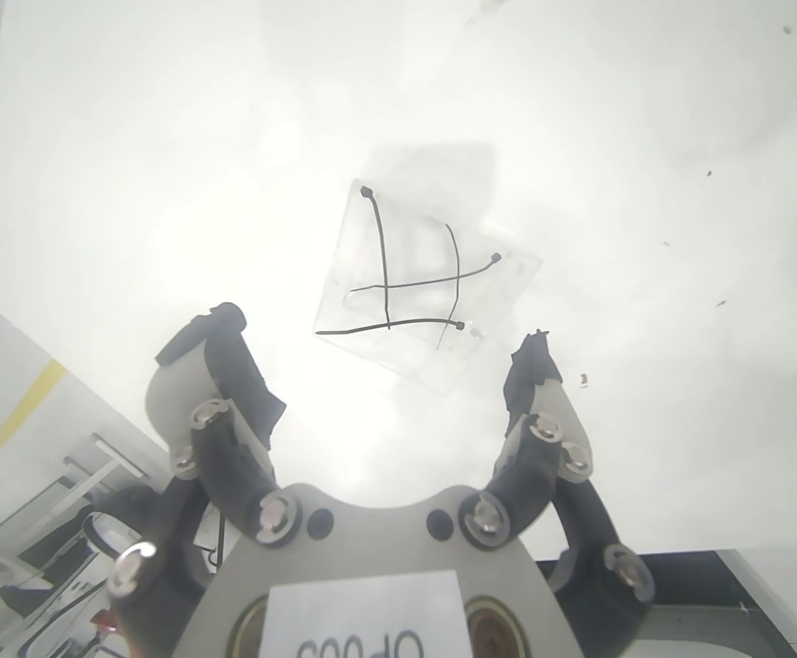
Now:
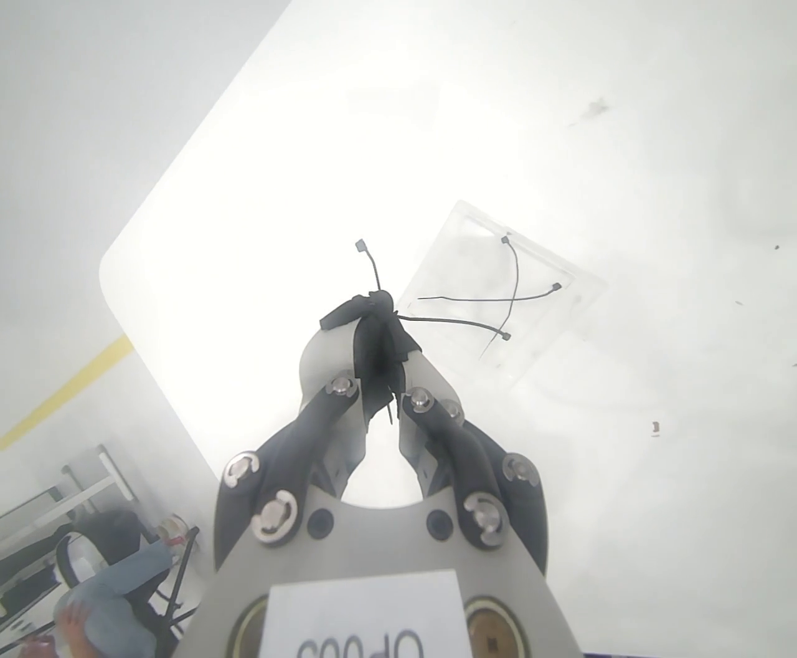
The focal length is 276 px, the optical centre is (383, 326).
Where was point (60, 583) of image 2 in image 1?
[97, 553]
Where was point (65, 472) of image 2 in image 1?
[67, 462]
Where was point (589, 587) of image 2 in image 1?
hidden
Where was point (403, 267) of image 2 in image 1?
[325, 248]
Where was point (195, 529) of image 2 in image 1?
hidden
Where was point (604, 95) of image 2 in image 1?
out of view
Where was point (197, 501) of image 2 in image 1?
hidden
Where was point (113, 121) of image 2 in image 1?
out of view
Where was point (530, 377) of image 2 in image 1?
[477, 355]
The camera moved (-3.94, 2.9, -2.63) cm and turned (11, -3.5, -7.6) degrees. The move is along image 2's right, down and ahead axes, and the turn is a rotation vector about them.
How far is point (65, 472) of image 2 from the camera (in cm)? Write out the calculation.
Same point in image 1: (67, 462)
Lens distortion: small
With the camera's turn undone = (67, 462) rotated by (-11, 3.5, 7.6) degrees = (56, 476)
Shift in x = 56 - 65 = -9 px, too small to triangulate
Depth ~ 232.8 cm
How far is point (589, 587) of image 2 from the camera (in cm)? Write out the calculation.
Same point in image 1: hidden, so can't triangulate
Depth ~ 24.2 cm
